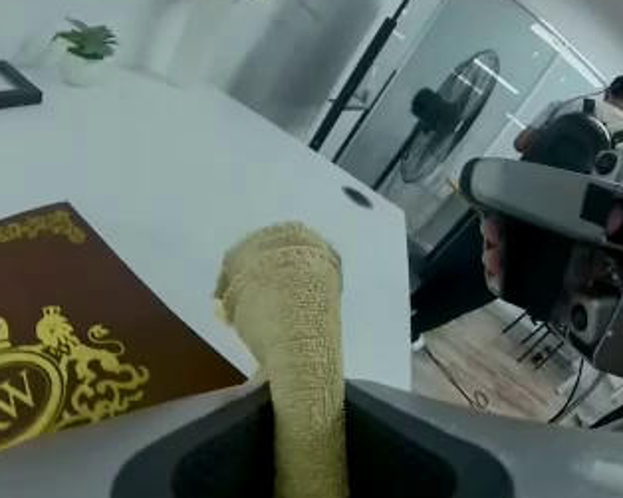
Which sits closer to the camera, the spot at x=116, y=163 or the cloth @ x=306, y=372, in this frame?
The cloth @ x=306, y=372
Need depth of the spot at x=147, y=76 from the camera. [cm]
Approx. 46.9 cm
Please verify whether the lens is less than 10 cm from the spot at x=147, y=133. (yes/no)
No
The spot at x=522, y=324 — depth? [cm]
Approx. 285.9 cm
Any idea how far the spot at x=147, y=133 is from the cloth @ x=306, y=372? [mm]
Approx. 359 mm
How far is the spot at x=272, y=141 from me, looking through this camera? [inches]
Approx. 21.2 in
